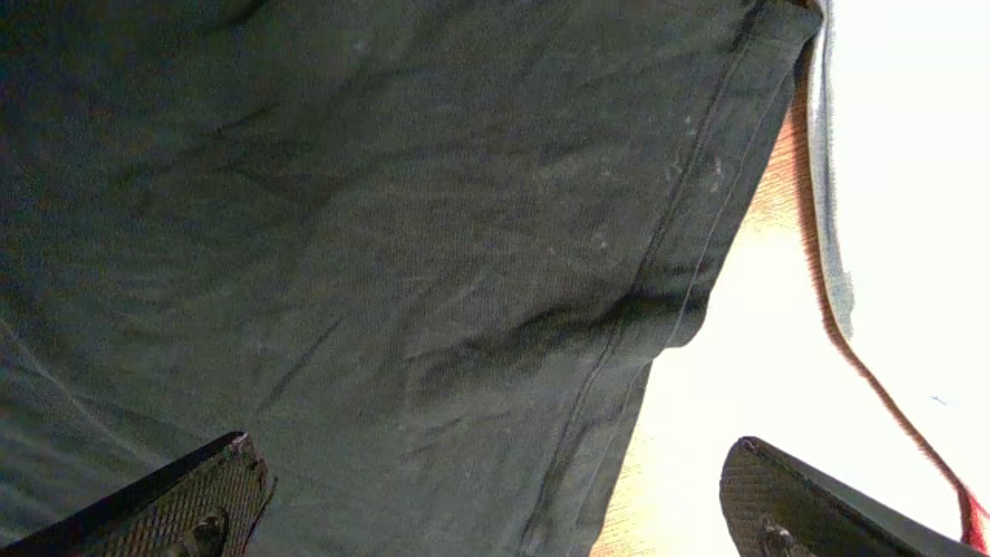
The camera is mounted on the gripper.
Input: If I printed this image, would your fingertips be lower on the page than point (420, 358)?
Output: Yes.
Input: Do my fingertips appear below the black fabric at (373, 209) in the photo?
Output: Yes.
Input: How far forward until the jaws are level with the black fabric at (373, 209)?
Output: Roughly 150mm.
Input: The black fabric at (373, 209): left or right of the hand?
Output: Left.
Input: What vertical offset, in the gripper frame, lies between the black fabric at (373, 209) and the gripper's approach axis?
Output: 3mm up.
